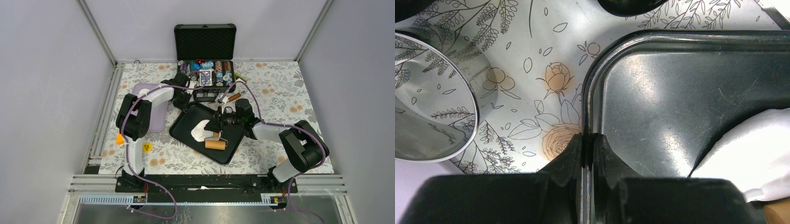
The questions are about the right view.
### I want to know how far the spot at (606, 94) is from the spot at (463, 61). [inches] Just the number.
3.5

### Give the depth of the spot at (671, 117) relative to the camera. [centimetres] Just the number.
15.4

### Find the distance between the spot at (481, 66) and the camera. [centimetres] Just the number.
11.8

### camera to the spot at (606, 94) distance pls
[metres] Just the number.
0.140

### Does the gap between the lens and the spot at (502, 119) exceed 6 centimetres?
yes

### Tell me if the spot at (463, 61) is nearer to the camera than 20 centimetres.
yes

